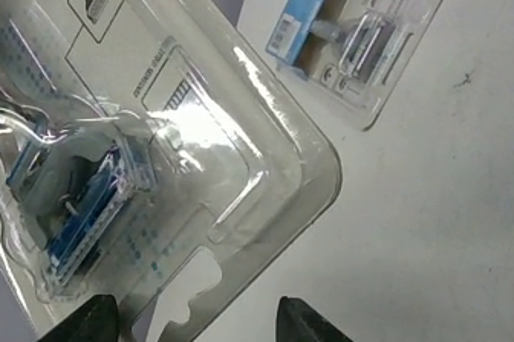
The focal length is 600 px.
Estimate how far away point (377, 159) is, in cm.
37.9
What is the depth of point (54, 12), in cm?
14.1
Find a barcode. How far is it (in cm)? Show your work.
Location: (285, 32)
Endpoints: (276, 53), (292, 17)
Size in pixels = √((292 - 276)² + (53 - 17)²) = 39 px
True size ≈ 3.3 cm
Depth = focal length × true size / size in pixels = 600 × 3.3 / 39 = 50.8 cm
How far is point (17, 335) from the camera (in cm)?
67.2
